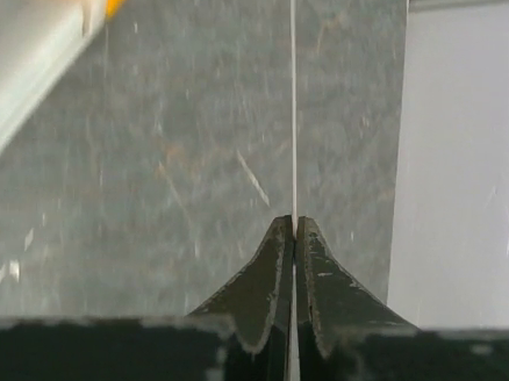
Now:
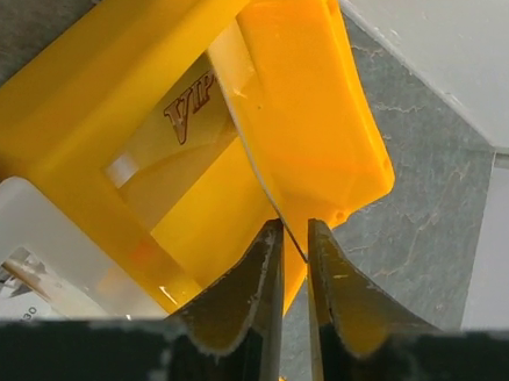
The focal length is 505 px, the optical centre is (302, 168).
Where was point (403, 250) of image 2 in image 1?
[310, 36]
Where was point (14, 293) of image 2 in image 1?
out of view
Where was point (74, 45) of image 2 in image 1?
out of view
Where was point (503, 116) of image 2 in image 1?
out of view
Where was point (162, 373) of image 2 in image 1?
on the gripper
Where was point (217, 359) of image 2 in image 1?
on the gripper
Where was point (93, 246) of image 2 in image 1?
out of view
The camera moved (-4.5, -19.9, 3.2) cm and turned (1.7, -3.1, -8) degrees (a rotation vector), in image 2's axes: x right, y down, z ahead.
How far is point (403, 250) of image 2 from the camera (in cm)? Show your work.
Match in image 1: (310, 36)
Lens distortion: small
With the camera's turn undone = (310, 36) rotated by (-1.7, 3.1, 8) degrees = (354, 56)
Parallax in y = 56 − 250 = -194 px
Pixels from centre = 56 − 168 = -112 px
Depth = (focal length × move down − pixels from centre × move ahead) ÷ parallax = (505 × (-19.9) − (-112) × 3.2) ÷ (-194) = (-10049.5 − (-358.4)) ÷ (-194) = -9691.1 ÷ (-194) = 50.0 cm
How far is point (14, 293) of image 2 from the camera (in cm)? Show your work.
Match in image 1: out of view, so can't triangulate
Estimated depth ≈ 15.4 cm
